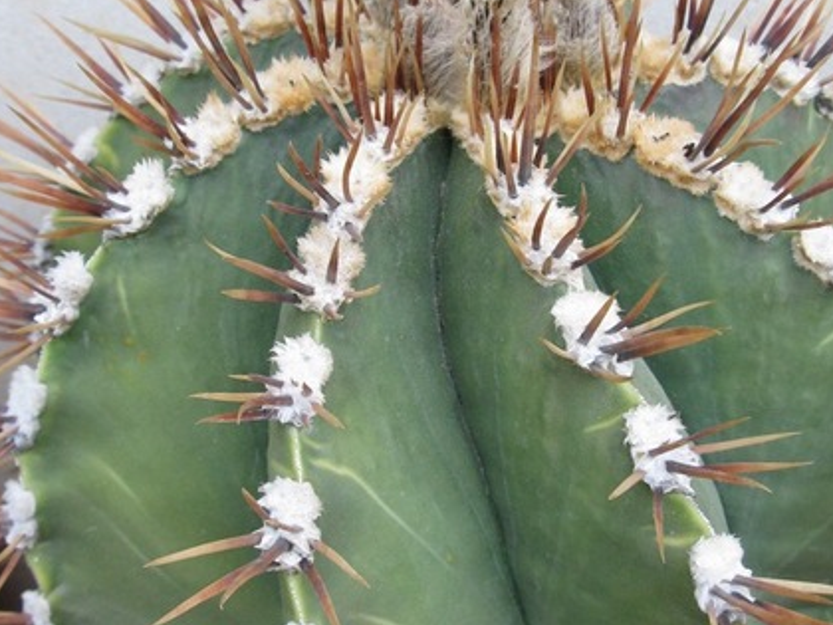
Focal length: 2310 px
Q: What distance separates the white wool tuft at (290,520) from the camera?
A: Approximately 0.444 m.
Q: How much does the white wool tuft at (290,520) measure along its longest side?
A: Maybe 0.018 m.
